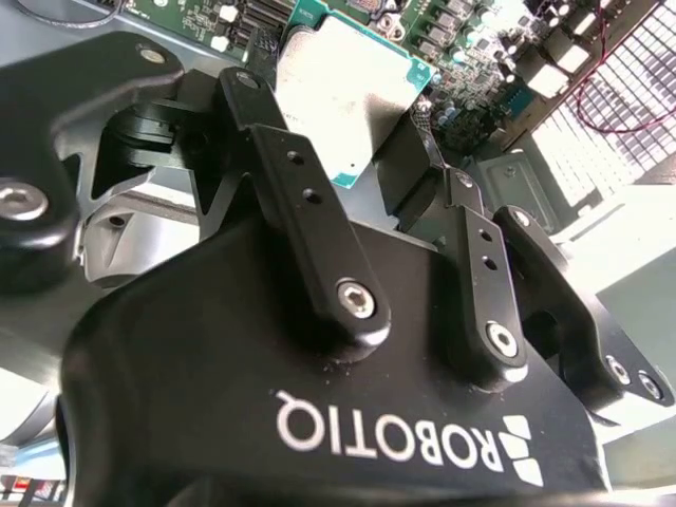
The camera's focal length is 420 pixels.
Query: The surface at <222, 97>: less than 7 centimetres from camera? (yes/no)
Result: no
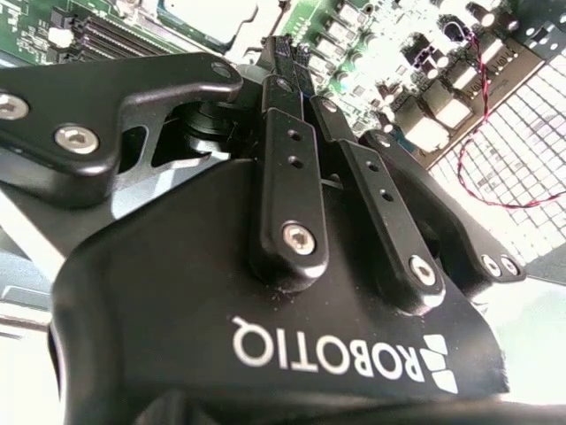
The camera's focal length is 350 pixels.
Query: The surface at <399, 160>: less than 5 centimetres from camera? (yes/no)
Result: no
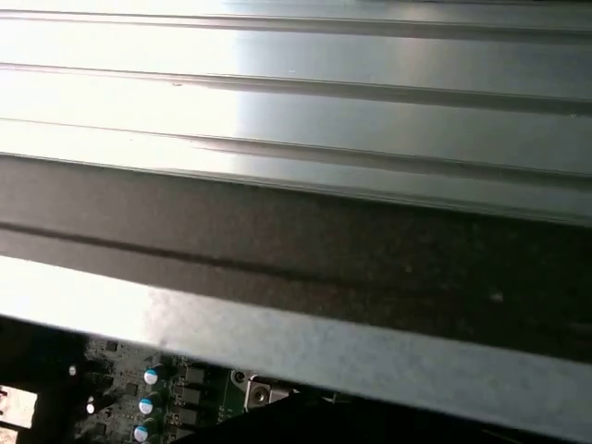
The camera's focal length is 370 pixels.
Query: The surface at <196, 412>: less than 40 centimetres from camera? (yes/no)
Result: yes
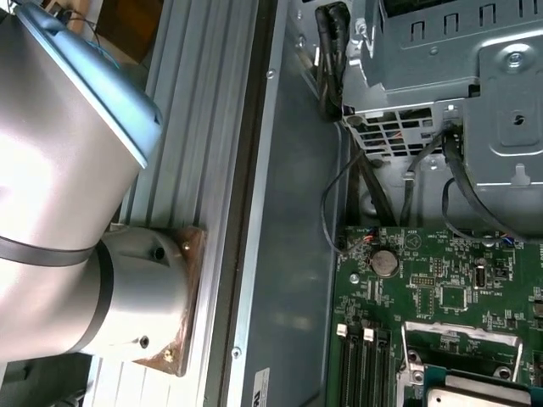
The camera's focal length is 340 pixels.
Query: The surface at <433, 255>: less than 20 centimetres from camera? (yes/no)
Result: yes
